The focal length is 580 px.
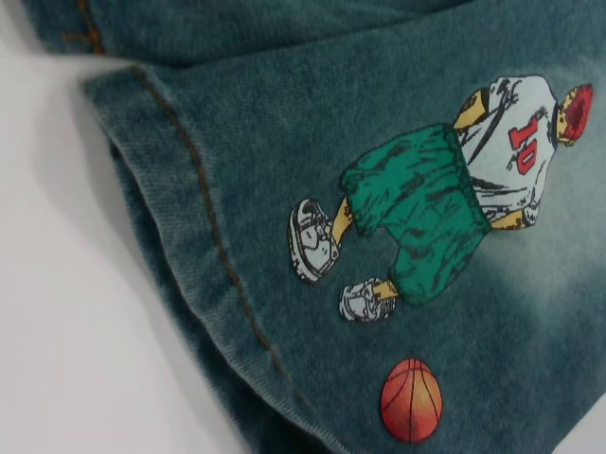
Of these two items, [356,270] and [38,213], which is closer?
[38,213]

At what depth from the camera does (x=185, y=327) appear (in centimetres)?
15.9

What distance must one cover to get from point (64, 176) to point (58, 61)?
30mm

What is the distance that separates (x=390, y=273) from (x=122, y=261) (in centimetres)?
9.3

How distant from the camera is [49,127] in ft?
0.477

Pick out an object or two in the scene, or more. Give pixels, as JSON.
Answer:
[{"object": "hem", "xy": [204, 255]}]

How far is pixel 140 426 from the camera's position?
150mm

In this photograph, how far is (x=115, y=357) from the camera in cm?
14.8

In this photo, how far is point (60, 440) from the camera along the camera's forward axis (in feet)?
0.456

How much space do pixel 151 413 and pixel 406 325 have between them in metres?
0.094

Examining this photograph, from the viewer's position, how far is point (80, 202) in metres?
0.148

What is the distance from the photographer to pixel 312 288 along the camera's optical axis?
182 mm

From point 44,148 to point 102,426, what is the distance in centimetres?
7.0

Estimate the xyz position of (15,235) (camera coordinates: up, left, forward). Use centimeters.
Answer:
(-0.1, 6.7, 13.9)

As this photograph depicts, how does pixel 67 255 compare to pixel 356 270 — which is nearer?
pixel 67 255

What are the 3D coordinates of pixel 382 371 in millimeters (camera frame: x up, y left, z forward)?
(-47, -29, 196)

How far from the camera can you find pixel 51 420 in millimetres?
139
